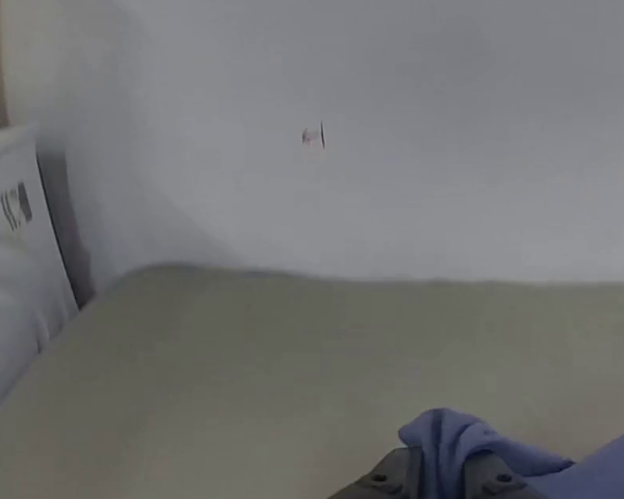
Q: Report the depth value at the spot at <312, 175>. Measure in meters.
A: 0.884
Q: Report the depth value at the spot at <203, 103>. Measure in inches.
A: 34.4
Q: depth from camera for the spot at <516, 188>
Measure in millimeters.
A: 799
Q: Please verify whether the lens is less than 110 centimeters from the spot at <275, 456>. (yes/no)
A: Yes
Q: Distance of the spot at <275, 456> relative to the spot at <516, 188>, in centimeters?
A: 64.7
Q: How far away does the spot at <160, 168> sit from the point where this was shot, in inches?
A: 37.6
